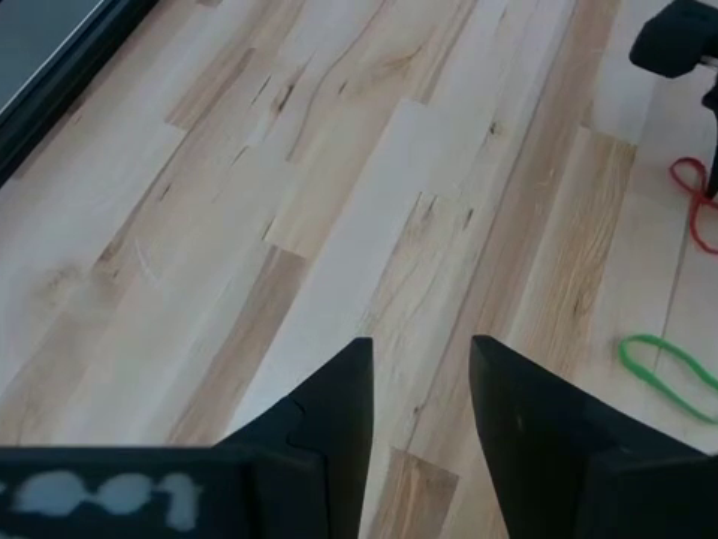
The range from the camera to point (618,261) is 31.1 cm.
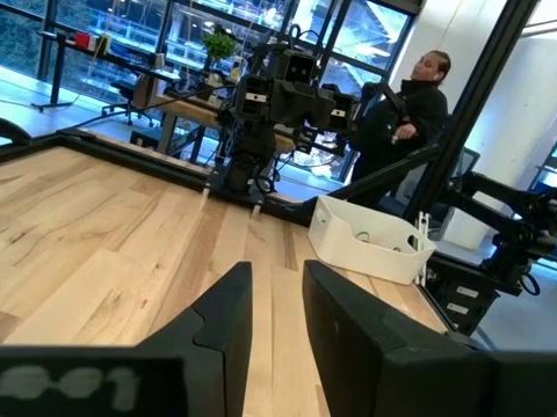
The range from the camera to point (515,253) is 83.5 cm.
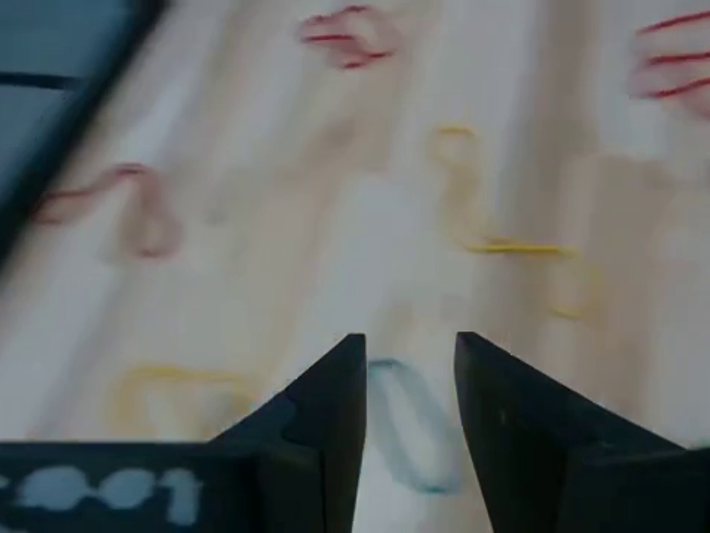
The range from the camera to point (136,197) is 34.3 cm.
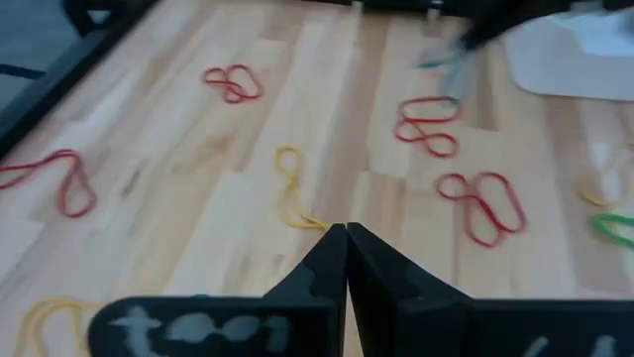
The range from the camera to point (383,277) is 6.9 cm.
